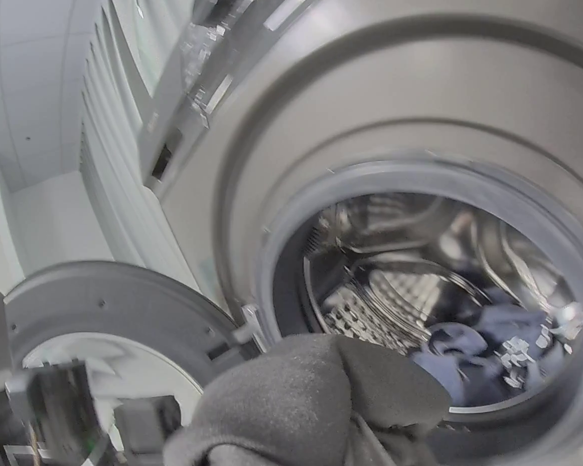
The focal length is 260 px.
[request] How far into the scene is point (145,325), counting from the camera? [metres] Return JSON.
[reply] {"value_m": 0.274}
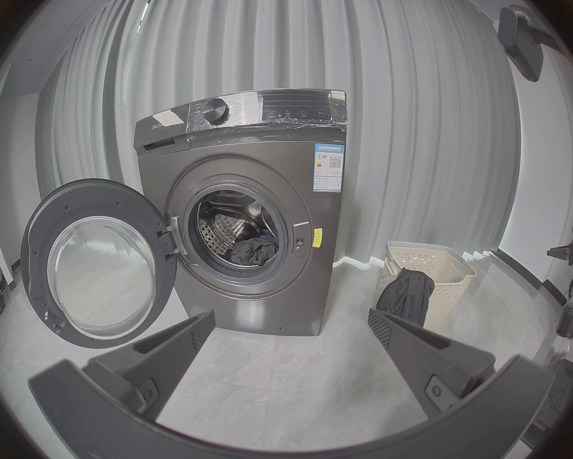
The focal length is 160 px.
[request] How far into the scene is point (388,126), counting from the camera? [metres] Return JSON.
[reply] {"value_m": 0.730}
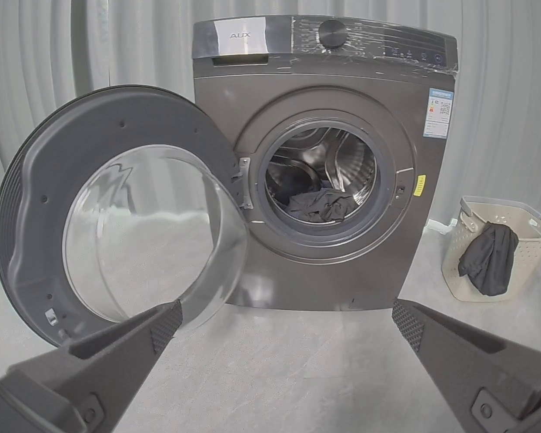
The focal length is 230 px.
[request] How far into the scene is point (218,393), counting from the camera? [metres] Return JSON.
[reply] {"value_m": 0.522}
